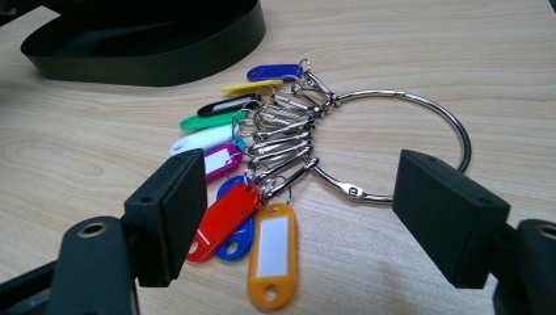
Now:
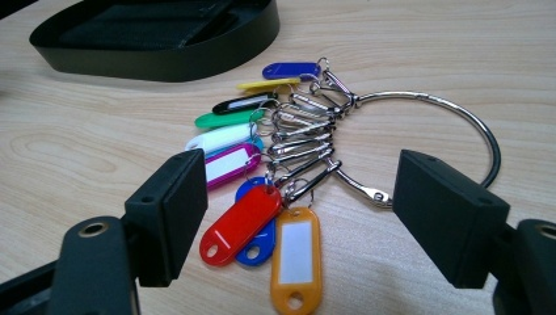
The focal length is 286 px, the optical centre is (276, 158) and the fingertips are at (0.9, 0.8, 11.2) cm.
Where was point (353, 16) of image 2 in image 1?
[336, 18]
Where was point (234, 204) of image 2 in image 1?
[215, 202]
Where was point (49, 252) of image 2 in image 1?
[36, 254]
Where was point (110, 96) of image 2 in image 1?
[100, 102]
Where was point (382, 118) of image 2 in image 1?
[360, 116]
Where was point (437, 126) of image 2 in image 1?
[412, 123]
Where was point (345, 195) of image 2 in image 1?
[322, 191]
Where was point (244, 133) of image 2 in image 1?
[227, 134]
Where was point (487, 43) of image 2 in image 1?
[463, 42]
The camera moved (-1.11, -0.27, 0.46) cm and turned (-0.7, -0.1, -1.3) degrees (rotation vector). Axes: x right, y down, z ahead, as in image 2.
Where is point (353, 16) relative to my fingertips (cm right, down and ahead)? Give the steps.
Match in image 1: (336, 18)
Lens distortion: small
Without the rotation = (336, 18) rotated by (0.7, 0.1, 1.3) degrees = (340, 15)
Shift in x = 340 - 353 = -13 px
Pixels from centre = 340 - 276 = 64 px
Depth = (focal length × move right - pixels from centre × move ahead) / shift = (286 × (-1.11) - 64 × 0.46) / (-13) = (-317.46 - 29.44) / (-13) = -346.9 / (-13) = 26.7 cm
Right of the camera = (x - centre x) × depth / focal length = (353 - 276) × 26.7 / 286 = 7.2 cm
Down from the camera = (y - centre y) × depth / focal length = (16 - 158) × 26.7 / 286 = -13.3 cm
From the fingertips = (right, down, depth) - fingertips = (7.2, -13.3, 26.7) - (0.9, 0.8, 11.2) = (6.3, -14.1, 15.5) cm
If I closed now, would that point be between the fingertips? no
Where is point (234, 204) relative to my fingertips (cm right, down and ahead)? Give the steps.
Match in image 1: (215, 202)
Lens distortion: small
Without the rotation = (215, 202) rotated by (0.7, 0.1, 1.3) degrees = (215, 197)
Shift in x = 215 - 234 = -19 px
Pixels from centre = 215 - 276 = -61 px
Depth = (focal length × move right - pixels from centre × move ahead) / shift = (286 × (-1.11) - (-61) × 0.46) / (-19) = (-317.46 - (-28.06)) / (-19) = -289.4 / (-19) = 15.2 cm
Right of the camera = (x - centre x) × depth / focal length = (234 - 276) × 15.2 / 286 = -2.2 cm
Down from the camera = (y - centre y) × depth / focal length = (204 - 158) × 15.2 / 286 = 2.4 cm
From the fingertips = (right, down, depth) - fingertips = (-2.2, 2.4, 15.2) - (0.9, 0.8, 11.2) = (-3.1, 1.6, 4.0) cm
If I closed now, would that point be between the fingertips? no
